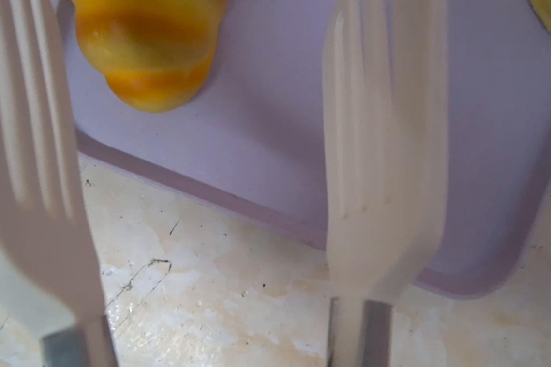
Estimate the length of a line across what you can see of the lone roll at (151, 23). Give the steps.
Actual span ≈ 6.1 cm
Edges: (75, 23), (220, 23)
Span in pixels = 220 - 75 = 145 px
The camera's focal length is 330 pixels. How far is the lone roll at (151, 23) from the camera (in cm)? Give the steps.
Depth = focal length * actual span / span in pixels = 330 * 6.1 / 145 = 13.9 cm
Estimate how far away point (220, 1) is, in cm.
14.3
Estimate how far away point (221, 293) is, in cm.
18.2
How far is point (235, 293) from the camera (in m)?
0.183
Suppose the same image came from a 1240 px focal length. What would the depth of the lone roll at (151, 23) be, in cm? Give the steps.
Depth = focal length * actual span / span in pixels = 1240 * 6.1 / 145 = 52.2 cm
